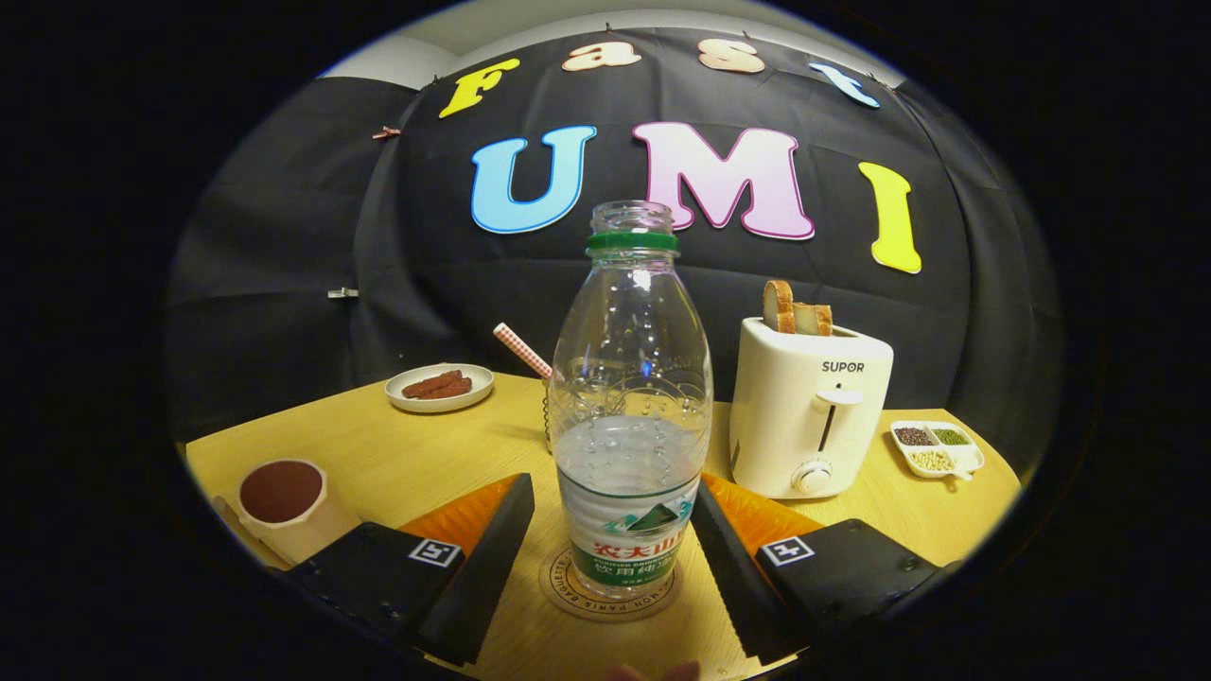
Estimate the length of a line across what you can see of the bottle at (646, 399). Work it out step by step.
Actual span ≈ 5.6 cm
Edges: (547, 392), (711, 405)
Apparent span = √((711 - 547)² + (405 - 392)²) = 165 px
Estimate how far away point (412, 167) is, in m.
0.666
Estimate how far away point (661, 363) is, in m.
0.092
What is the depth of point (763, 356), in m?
0.233
